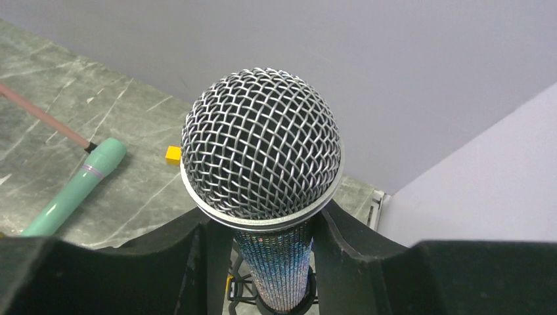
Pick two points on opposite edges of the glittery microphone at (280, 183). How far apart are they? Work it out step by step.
Actual size ≈ 4.4 cm
Endpoints: (220, 223), (342, 143)
Apparent size = √((342 - 220)² + (223 - 143)²) = 146 px
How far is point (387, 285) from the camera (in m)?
0.039
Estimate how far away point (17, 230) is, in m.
0.426
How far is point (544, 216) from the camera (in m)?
0.271
